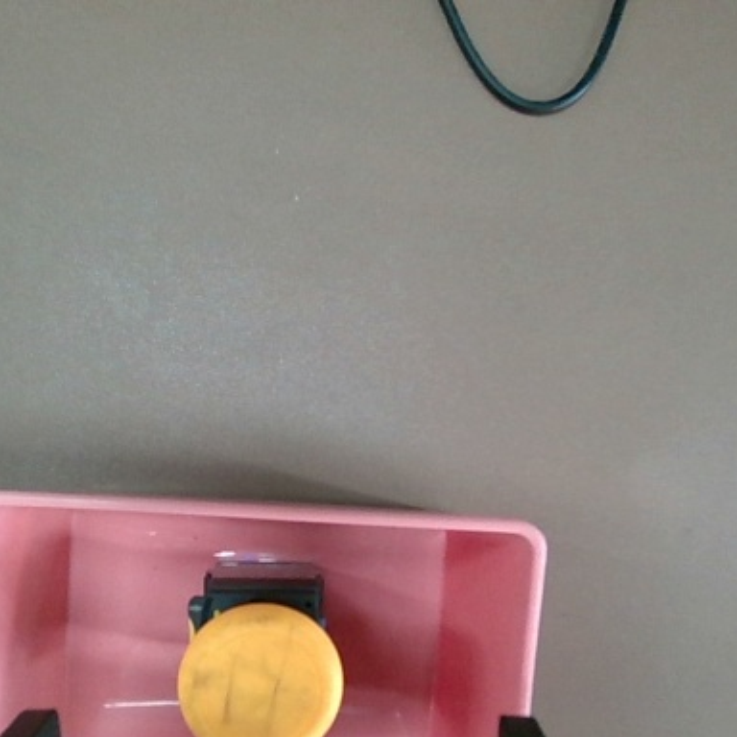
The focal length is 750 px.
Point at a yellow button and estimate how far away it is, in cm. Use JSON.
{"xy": [260, 682], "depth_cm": 17.1}
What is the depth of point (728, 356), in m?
0.26
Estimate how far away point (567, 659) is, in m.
0.27
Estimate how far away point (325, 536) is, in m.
0.25
